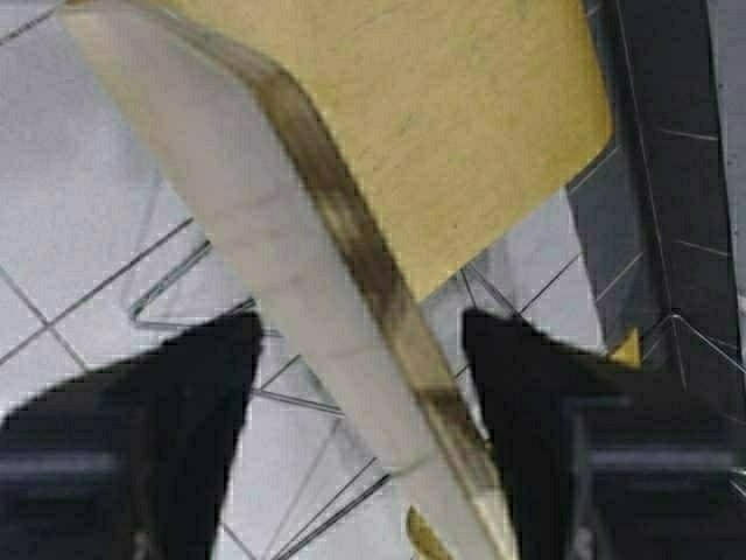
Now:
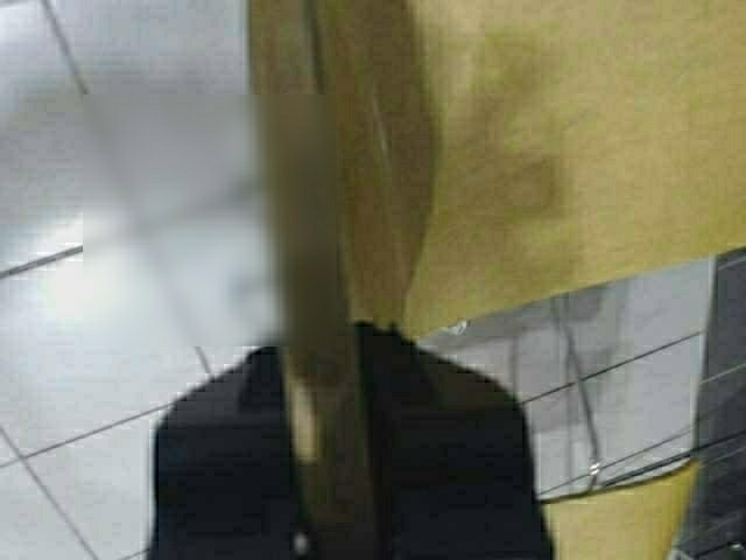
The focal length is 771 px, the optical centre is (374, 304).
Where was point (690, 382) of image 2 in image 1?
[587, 304]
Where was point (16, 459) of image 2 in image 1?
out of view
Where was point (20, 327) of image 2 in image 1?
out of view
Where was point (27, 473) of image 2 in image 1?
out of view
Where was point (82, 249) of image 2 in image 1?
out of view
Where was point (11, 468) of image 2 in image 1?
out of view
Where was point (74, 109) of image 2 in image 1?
out of view
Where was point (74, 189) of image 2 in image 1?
out of view
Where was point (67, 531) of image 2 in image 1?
out of view
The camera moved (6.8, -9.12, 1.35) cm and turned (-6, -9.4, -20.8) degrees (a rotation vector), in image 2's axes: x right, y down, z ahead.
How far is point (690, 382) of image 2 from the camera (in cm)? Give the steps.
In image 1: (587, 304)
Lens distortion: small
Without the rotation = (587, 304) rotated by (6, 9.4, 20.8) degrees = (728, 326)
Disparity in y = 326 - 382 = -56 px
Pixels from centre = 326 - 304 = 22 px
Depth = (focal length · move down - pixels from centre · move ahead) / disparity = (771 · (-9.12) - 22 · 1.35) / (-56) = (-7031.52 - 29.7) / (-56) = -7061.22 / (-56) = 126.1 cm
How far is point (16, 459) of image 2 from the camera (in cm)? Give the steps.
In image 1: out of view, so can't triangulate
Estimated depth ≈ 93.4 cm
